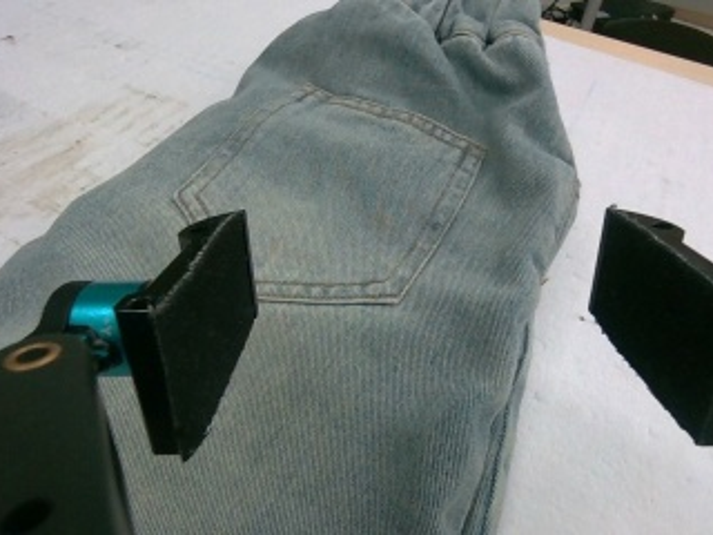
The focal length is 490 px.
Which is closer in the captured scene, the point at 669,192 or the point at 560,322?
the point at 560,322

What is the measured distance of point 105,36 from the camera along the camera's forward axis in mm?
355

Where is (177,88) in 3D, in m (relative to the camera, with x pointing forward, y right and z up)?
(0.313, -0.113, 0.114)

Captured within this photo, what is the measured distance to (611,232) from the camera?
98 millimetres

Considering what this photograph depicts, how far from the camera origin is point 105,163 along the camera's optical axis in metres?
0.264

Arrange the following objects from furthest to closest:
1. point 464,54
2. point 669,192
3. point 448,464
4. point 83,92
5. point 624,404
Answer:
point 83,92 > point 669,192 > point 464,54 > point 624,404 > point 448,464

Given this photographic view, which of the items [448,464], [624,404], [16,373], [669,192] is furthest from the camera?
[669,192]

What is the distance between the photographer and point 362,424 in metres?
0.160

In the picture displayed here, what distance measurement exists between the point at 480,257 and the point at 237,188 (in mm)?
101

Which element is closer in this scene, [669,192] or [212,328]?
[212,328]

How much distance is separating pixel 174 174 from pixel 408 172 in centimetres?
9.6

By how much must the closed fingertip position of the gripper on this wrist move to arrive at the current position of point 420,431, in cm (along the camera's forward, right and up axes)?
(4.4, 0.5, -4.7)

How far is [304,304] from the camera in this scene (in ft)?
0.581

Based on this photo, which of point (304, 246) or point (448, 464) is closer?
point (448, 464)

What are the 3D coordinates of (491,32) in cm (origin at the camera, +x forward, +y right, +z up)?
(22.2, 6.3, 11.0)

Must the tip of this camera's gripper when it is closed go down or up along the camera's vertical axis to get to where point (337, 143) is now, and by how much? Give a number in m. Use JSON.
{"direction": "up", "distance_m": 0.060}

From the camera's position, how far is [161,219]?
0.187 m

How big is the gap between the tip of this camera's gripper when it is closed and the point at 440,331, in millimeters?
61

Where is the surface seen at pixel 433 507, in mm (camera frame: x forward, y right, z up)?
(143, 23, -72)

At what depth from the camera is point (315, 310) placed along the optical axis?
176 mm

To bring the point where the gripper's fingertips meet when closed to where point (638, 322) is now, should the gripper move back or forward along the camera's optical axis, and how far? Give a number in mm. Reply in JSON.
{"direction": "back", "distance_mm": 21}

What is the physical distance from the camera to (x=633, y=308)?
9.2cm

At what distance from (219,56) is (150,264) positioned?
0.716 ft

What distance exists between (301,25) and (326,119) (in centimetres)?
6.2

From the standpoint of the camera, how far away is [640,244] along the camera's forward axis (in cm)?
9.0

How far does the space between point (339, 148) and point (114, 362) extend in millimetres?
146
